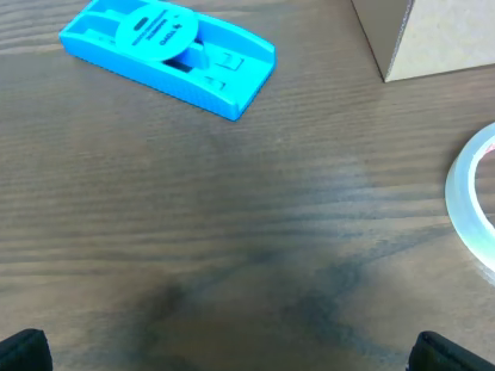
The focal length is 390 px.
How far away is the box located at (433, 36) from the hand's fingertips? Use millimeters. 211 millimeters
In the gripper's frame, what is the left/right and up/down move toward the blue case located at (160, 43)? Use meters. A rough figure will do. Left: 0.04 meters and up: 0.06 meters
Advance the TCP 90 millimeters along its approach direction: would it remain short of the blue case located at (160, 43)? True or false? True
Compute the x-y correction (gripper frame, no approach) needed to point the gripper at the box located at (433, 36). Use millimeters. Right: 115 millimeters and up: 67 millimeters
